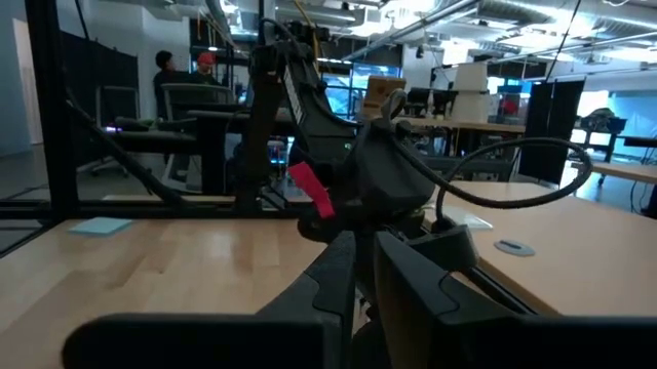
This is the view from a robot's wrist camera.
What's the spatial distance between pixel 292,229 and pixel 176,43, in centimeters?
~537.0cm

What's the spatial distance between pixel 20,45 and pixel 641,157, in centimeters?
~754.5cm

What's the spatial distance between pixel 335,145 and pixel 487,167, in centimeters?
~258.0cm

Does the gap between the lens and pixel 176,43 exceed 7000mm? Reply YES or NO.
NO

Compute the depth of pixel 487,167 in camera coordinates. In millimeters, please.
~2634mm

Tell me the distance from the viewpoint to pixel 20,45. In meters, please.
~3.796m

